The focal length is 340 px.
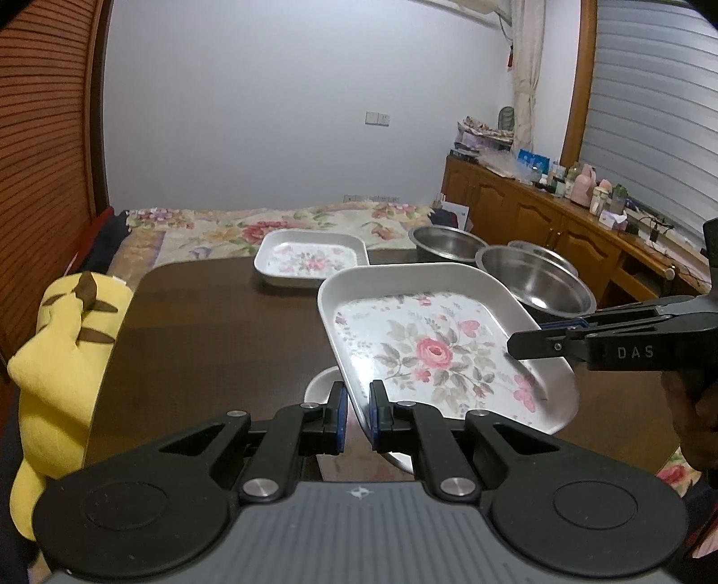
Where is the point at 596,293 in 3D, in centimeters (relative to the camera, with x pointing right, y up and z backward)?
(105.2, 8.4, -123.4)

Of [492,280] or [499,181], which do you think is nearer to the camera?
[492,280]

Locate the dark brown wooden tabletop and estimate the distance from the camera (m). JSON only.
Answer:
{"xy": [210, 324], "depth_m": 0.325}

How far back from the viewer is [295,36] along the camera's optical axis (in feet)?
4.920

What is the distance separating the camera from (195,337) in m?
0.305

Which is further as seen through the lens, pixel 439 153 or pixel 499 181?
pixel 439 153

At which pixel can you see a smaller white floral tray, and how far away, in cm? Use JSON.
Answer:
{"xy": [311, 263], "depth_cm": 45.2}

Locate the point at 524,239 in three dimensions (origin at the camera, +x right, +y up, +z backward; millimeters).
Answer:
(891, 401, -1655)

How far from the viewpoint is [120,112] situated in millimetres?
1390

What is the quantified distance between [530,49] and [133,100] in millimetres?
2596

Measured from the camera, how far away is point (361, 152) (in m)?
2.081

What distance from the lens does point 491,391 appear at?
18.8cm

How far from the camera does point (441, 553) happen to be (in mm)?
42

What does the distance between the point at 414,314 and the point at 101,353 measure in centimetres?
48.8

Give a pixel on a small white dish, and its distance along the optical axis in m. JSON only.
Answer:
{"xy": [321, 386], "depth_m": 0.258}

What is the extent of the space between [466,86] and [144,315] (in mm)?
2535

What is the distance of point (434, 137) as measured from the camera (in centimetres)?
214.5

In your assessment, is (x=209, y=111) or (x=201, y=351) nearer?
(x=201, y=351)

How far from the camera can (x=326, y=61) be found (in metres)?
1.654

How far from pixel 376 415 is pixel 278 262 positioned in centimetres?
37.0
